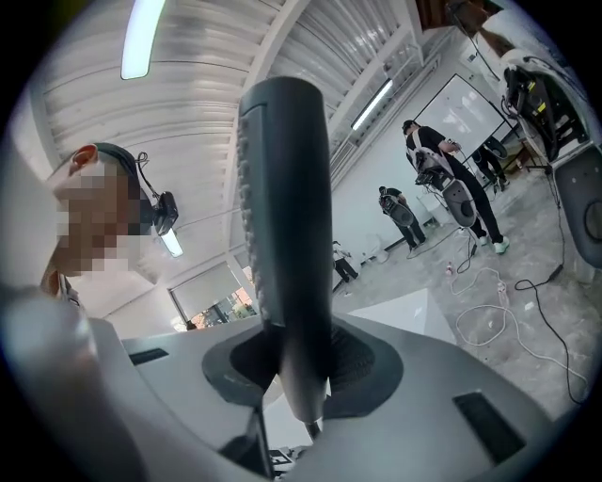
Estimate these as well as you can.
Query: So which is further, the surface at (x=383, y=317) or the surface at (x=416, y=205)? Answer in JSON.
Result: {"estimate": "surface at (x=416, y=205)"}
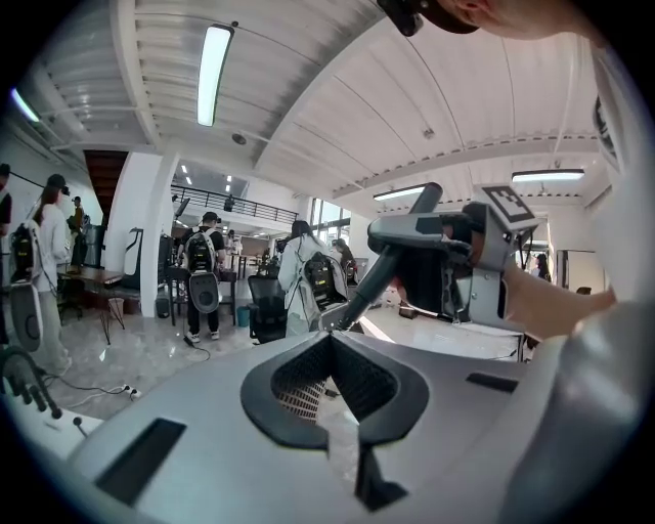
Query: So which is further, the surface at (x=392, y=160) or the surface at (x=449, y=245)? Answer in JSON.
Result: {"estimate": "surface at (x=392, y=160)"}
